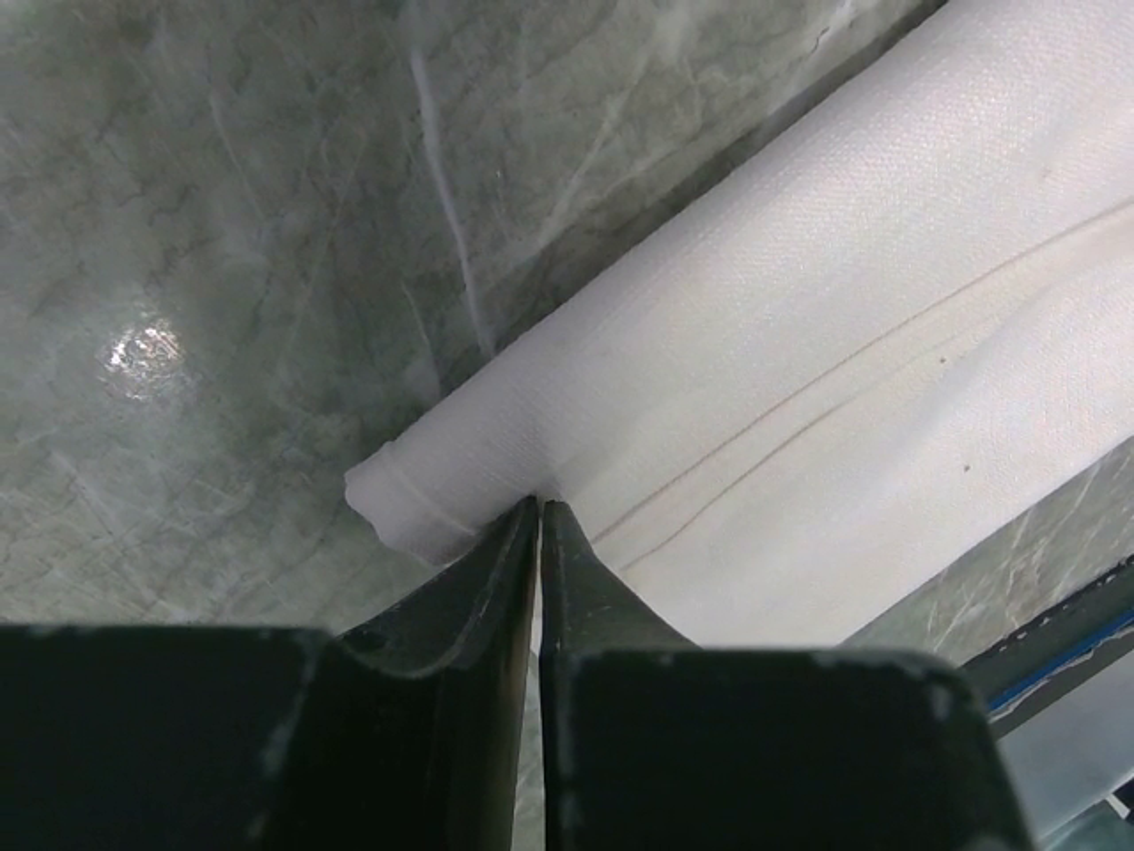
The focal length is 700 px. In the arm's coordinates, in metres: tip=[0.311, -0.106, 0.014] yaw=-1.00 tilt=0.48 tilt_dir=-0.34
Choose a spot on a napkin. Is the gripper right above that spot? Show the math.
Napkin: pixel (851, 337)
Where the gripper would land: (527, 495)
Offset right in the image ≈ 0.073 m
Offset up in the image ≈ 0.029 m
Image right, in the arm's axes = (cos(yaw), sin(yaw)) = (cos(-1.00), sin(-1.00)) = (0.540, -0.841)
Image up, in the arm's axes = (-sin(yaw), cos(yaw)) = (0.841, 0.540)
Move = offset right × image right + offset up × image up = 0.073 × (0.540, -0.841) + 0.029 × (0.841, 0.540) = (0.064, -0.046) m
Target = tip + move = (0.311, -0.106) + (0.064, -0.046) = (0.375, -0.152) m
Length of the move = √(0.064² + (-0.046)²) = 0.079 m
Lined up (within 0.02 m)? 0.079 ≥ 0.02, so no
